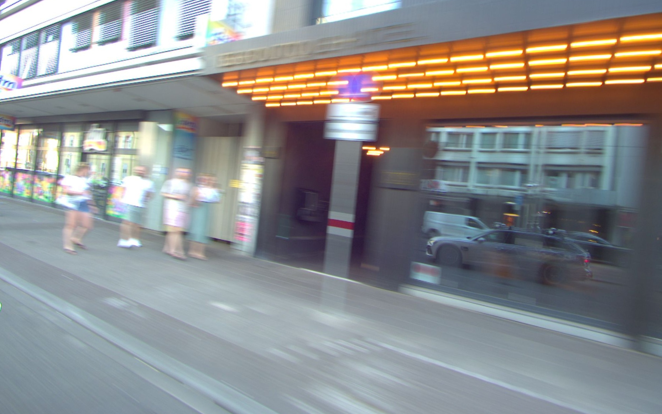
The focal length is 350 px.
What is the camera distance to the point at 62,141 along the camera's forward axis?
44.1ft

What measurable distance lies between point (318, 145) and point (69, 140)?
1081 cm

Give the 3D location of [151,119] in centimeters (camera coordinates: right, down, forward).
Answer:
(-527, -248, 1039)

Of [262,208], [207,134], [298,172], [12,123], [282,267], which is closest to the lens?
[282,267]

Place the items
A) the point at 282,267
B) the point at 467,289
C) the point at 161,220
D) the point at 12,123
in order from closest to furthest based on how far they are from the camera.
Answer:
the point at 467,289 → the point at 282,267 → the point at 161,220 → the point at 12,123

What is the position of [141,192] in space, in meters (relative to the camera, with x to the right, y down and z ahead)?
(-4.33, -0.31, 8.02)

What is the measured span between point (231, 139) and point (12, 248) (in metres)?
5.19

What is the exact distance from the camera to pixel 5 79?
13839 mm

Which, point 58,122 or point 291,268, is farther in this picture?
point 58,122

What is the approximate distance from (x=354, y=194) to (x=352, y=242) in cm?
147

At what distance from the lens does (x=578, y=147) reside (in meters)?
5.12

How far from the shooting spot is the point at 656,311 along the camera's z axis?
4470mm

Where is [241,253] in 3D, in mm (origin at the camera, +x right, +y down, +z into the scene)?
(-2103, 1049, 8283)

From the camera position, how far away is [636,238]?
470 centimetres

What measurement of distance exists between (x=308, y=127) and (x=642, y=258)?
623 centimetres

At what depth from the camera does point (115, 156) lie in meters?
11.6

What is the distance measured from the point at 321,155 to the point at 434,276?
452 cm

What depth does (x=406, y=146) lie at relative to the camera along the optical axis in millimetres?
6322

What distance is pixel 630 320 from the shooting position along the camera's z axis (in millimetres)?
4584

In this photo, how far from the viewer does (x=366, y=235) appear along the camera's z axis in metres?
12.4

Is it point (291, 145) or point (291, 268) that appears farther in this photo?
point (291, 145)

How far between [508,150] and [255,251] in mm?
5437

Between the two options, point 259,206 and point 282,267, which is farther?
point 259,206
